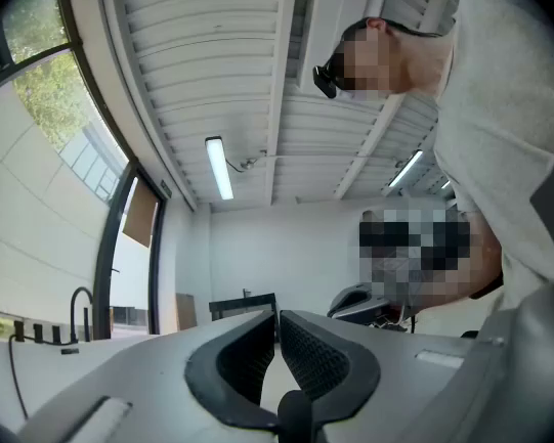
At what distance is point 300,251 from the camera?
292.9cm

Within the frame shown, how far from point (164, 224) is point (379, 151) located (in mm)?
4134

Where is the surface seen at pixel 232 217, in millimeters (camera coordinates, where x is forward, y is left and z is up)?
(3118, 905, 88)

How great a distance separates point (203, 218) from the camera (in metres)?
2.833

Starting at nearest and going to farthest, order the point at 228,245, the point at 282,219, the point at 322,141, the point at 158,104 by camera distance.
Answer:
the point at 158,104 → the point at 322,141 → the point at 228,245 → the point at 282,219

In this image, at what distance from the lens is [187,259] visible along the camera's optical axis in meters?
2.257

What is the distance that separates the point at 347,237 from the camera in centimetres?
321.2

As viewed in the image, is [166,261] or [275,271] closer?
[166,261]

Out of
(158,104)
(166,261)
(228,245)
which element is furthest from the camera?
(228,245)

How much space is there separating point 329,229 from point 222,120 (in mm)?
2794

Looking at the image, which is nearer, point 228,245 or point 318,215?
point 228,245

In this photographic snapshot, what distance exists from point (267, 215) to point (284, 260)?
101.5 centimetres

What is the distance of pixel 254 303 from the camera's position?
6.460ft

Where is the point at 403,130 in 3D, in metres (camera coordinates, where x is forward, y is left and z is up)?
(2.242, -2.401, 1.749)

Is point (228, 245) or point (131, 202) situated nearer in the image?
point (131, 202)

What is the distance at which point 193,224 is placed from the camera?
8.896 ft

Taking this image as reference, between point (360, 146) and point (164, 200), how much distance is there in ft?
11.855

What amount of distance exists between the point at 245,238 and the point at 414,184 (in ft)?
15.790

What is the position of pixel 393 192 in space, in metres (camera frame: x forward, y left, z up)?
(3.910, -3.400, 0.863)

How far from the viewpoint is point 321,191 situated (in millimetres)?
3560

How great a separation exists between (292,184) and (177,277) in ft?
8.655

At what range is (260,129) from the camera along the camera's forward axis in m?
1.991

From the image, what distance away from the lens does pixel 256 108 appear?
1.718 m
